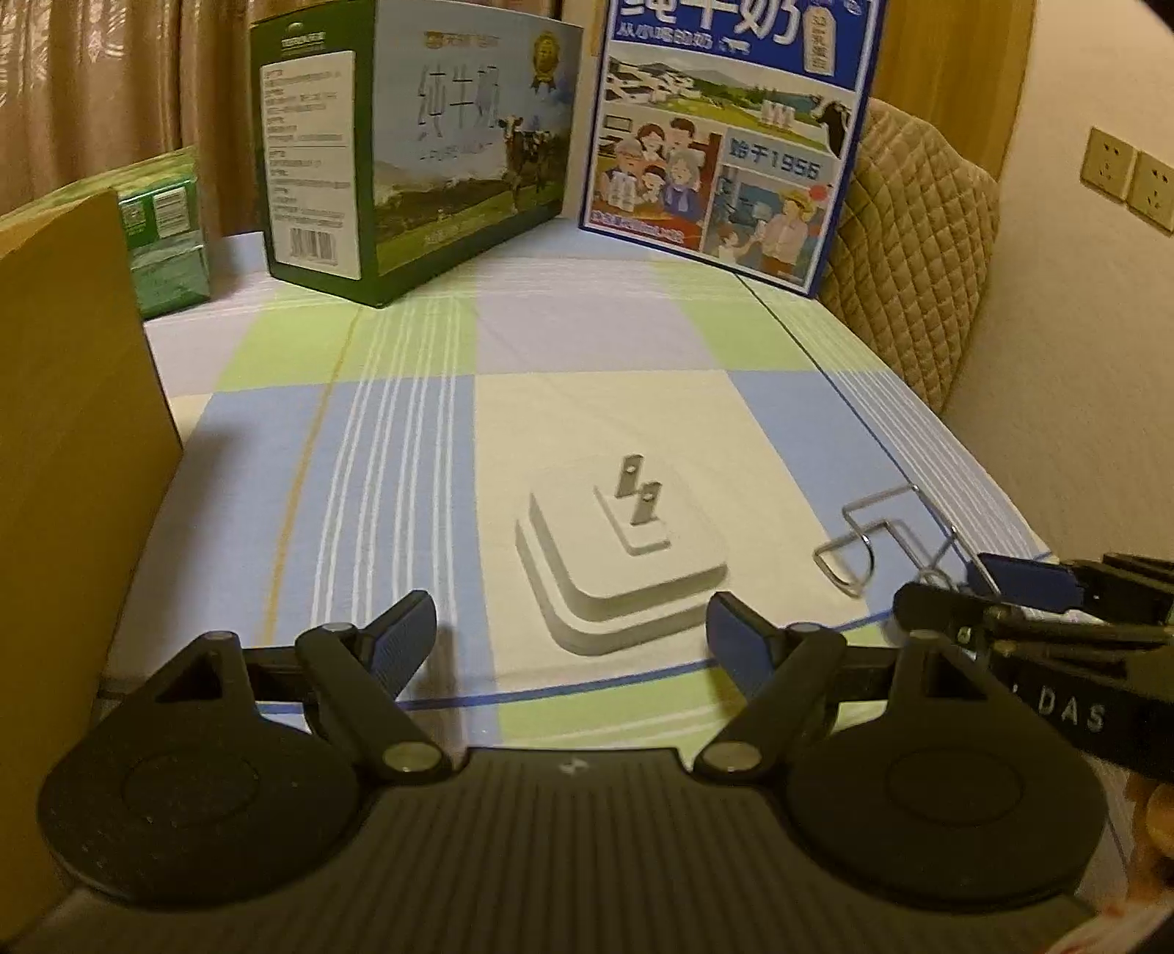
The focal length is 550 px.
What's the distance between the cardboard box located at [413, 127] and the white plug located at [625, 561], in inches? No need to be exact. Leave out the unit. 11
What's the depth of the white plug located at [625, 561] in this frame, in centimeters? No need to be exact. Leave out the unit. 17
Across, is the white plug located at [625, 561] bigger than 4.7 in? no
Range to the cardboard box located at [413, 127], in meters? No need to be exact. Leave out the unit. 0.28
